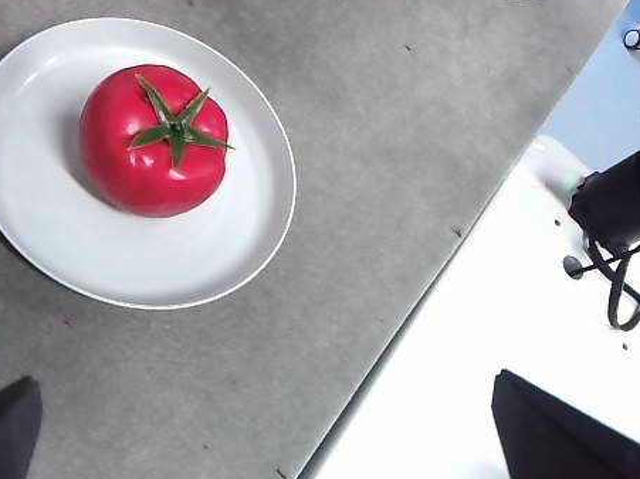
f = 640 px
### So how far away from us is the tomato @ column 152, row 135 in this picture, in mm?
334 mm

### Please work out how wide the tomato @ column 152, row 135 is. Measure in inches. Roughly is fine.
3 in

